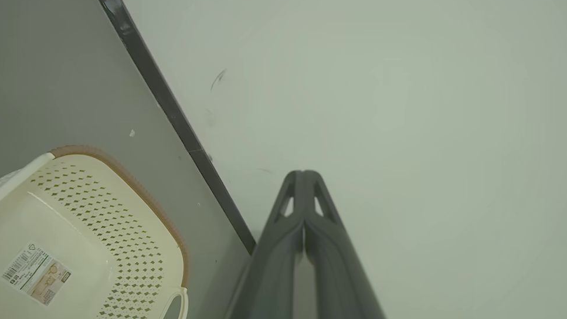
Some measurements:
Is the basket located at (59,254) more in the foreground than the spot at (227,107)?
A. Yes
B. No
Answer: A.
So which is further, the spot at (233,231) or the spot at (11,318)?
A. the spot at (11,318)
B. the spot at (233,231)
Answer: B.
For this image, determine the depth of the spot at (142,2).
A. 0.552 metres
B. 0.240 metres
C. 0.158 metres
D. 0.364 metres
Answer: A.
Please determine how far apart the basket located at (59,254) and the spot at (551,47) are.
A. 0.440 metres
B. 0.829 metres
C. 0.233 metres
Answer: B.
